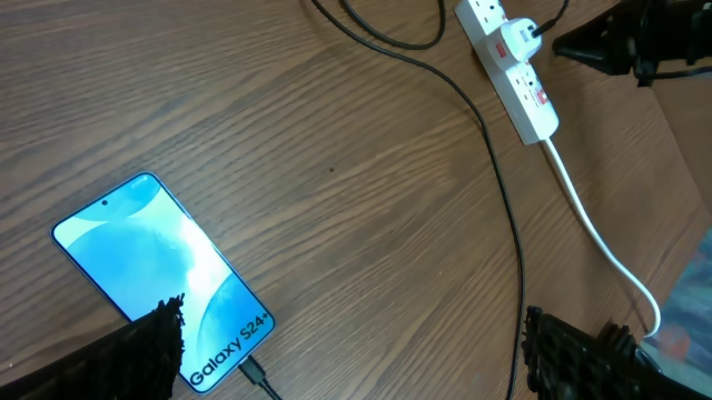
end effector tip to the phone @ <131, 239> distance: 225 millimetres
